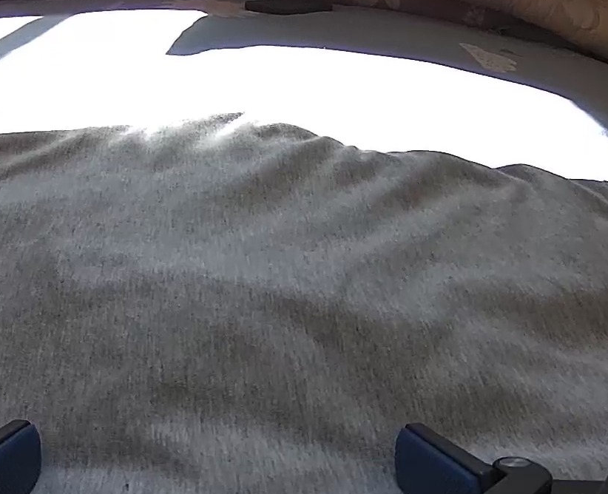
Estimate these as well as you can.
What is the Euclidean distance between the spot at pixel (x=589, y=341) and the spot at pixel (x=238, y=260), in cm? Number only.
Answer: 14
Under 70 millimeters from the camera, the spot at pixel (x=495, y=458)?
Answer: No.
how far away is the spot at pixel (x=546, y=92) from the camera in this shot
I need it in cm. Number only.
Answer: 56
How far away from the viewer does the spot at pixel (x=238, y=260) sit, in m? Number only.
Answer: 0.21
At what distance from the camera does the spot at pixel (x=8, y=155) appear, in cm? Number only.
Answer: 28
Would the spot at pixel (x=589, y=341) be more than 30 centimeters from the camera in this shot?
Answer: No.
